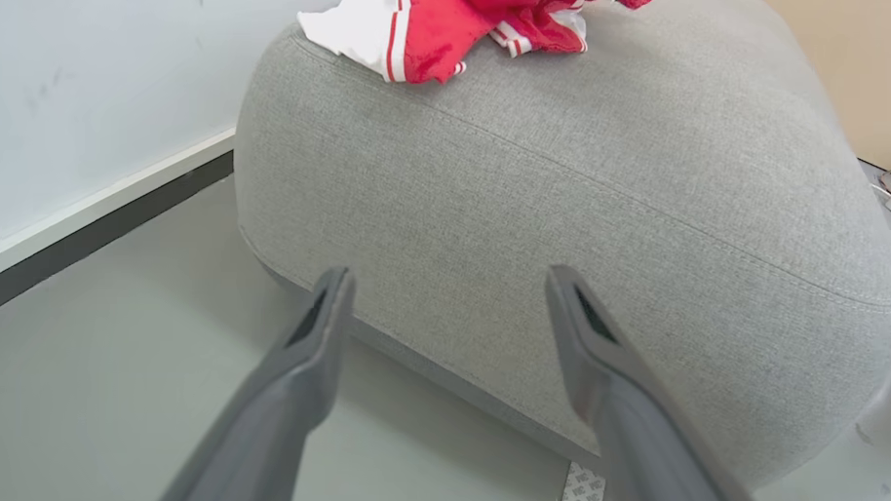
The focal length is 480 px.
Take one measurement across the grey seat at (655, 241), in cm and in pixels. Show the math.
Physical size ≈ 50.8 cm
Edges: (284, 283), (884, 216)
Size in pixels = √((884 − 284)² + (283 − 216)²) = 604 px
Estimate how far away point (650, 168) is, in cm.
32.7
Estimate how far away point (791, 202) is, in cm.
32.2
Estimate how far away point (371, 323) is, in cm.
44.8
